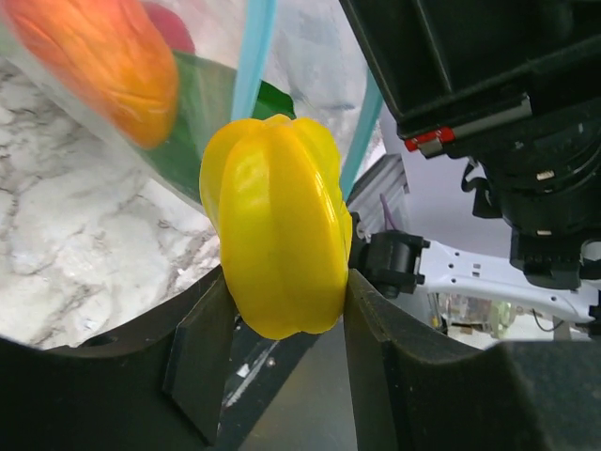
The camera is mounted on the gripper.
10 inches — is the spot at pixel x=486, y=93 closer than that to the camera? (Y/N)

Y

Tell me the distance from the viewpoint to the spot at pixel x=583, y=53. No need to be exact.

5 inches

whats closer to the camera the spot at pixel x=159, y=359 or the spot at pixel x=427, y=30

the spot at pixel x=159, y=359

